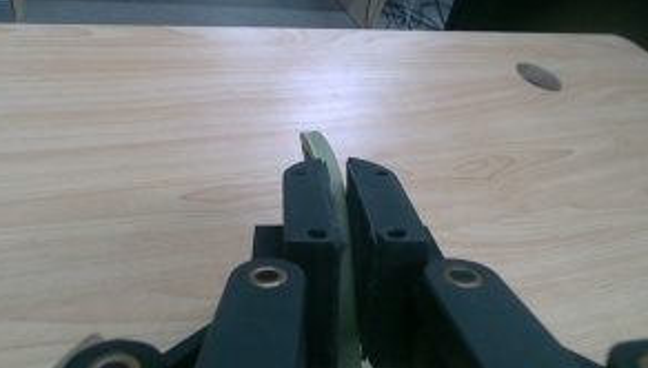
Estimate the distance between the camera and the surface at 398,231.
8.3 cm

Let me know the depth of the surface at 385,284.
8.1 cm

Tell me whether the surface at 169,324 is closer to the camera than the surface at 622,191. Return a boolean.
True

Would you say the surface at 640,109 sits under 100 cm away from the camera? Return a boolean.
True

